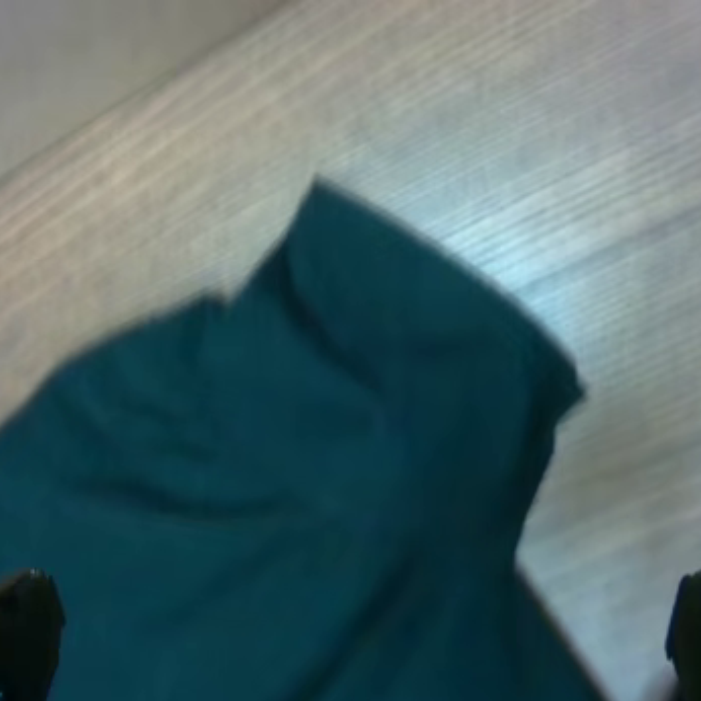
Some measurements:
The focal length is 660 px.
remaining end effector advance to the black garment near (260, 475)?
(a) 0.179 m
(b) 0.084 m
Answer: (a) 0.179 m
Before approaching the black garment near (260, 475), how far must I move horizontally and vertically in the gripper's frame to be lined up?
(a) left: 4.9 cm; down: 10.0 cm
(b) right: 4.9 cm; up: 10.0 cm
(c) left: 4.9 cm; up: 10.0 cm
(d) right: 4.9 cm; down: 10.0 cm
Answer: (a) left: 4.9 cm; down: 10.0 cm
